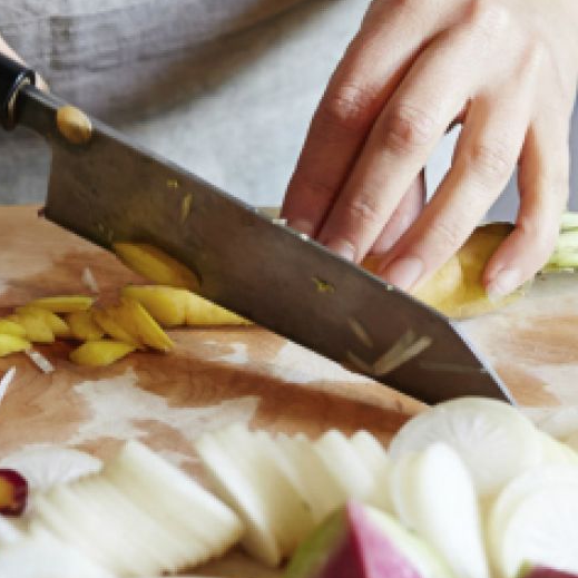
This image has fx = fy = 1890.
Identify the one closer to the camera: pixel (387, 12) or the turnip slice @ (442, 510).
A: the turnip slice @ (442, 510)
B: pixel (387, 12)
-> A: the turnip slice @ (442, 510)
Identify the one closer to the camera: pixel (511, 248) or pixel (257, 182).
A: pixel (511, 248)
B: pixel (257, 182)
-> A: pixel (511, 248)
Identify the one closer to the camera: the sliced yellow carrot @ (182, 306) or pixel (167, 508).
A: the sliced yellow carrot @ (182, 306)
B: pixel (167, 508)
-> B: pixel (167, 508)
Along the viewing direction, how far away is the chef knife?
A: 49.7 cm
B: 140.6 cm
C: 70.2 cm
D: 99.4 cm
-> C: 70.2 cm
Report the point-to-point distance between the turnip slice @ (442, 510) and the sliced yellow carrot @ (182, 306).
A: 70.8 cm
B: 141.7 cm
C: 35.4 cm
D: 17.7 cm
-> D: 17.7 cm
